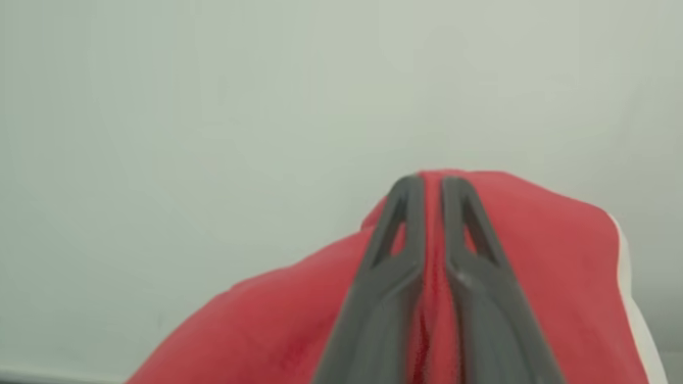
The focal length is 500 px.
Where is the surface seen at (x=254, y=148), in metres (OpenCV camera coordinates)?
(-0.078, -0.040, 0.467)

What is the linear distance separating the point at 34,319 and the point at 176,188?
0.353m

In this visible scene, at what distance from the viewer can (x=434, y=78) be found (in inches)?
14.98

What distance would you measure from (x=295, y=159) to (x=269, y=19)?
0.418ft

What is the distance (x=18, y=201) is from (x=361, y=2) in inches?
18.27

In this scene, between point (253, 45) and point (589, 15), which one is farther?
point (253, 45)

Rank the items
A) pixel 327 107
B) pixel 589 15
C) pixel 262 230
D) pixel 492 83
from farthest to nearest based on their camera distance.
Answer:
pixel 262 230 > pixel 327 107 > pixel 492 83 > pixel 589 15

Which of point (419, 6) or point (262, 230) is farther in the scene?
point (262, 230)

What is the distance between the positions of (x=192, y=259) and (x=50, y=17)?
272 mm

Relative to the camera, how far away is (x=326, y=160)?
45.3 centimetres

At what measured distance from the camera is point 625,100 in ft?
1.135

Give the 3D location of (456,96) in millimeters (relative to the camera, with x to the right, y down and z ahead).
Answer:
(92, -76, 383)

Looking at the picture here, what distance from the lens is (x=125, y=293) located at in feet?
2.083

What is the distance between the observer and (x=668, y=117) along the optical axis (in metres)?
0.343

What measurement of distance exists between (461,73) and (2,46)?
16.71 inches

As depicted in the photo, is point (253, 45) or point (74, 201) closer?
point (253, 45)

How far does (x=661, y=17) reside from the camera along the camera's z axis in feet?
1.010

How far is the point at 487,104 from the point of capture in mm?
380

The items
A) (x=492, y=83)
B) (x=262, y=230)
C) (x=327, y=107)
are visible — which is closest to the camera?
(x=492, y=83)

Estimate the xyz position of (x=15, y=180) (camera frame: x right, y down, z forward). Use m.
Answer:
(-0.349, -0.014, 0.580)

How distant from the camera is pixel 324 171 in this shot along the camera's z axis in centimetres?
45.9

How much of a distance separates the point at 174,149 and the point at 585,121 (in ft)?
1.217

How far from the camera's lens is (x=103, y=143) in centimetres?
51.5
